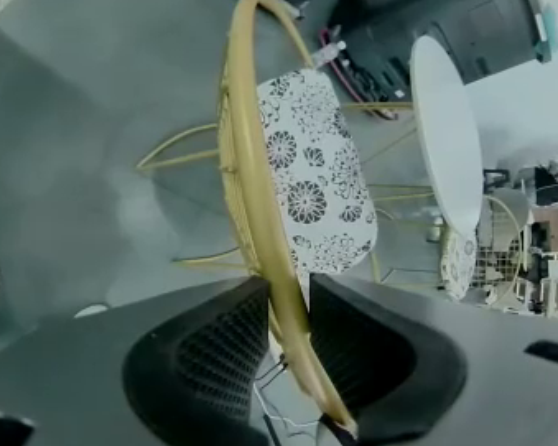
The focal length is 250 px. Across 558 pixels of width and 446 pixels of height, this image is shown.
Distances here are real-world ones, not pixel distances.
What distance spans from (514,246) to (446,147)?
165.3 centimetres

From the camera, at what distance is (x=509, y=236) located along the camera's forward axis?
134.7cm

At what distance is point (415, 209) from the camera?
1734 mm

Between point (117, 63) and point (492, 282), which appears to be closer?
point (117, 63)

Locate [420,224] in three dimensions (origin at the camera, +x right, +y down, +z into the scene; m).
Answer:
(1.076, 0.055, 1.780)

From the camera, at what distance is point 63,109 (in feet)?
1.737

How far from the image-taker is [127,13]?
0.568 m

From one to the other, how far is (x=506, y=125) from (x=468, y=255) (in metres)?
1.796

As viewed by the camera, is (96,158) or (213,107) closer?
(96,158)

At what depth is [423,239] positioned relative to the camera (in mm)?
1807

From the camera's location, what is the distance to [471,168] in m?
0.544

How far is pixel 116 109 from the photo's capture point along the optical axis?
2.034 feet

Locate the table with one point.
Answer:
[443, 163]

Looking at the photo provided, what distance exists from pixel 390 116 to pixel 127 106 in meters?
1.361

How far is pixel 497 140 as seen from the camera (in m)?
1.984

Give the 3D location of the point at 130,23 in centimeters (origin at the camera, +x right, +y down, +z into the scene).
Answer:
(-51.4, -61.9, 58.3)

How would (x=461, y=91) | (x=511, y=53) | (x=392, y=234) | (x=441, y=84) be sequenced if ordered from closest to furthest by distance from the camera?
1. (x=441, y=84)
2. (x=461, y=91)
3. (x=511, y=53)
4. (x=392, y=234)

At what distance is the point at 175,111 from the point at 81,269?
1.820 ft
